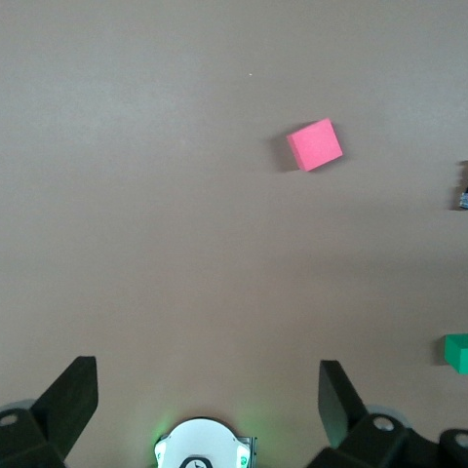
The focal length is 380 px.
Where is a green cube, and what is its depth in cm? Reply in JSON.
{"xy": [466, 353], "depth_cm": 64.3}
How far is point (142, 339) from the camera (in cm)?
71.0
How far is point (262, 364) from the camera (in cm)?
71.5
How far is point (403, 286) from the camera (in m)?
0.671
